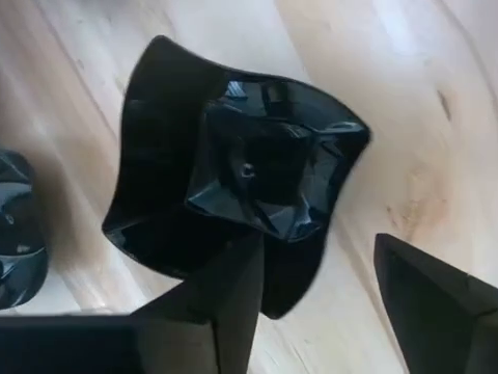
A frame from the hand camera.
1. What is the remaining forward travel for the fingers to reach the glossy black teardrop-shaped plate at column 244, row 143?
2.4 cm.
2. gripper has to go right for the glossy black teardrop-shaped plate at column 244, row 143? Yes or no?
No.
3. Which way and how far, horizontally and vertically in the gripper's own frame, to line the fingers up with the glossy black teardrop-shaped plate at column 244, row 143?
Left 2.6 cm, up 2.8 cm.
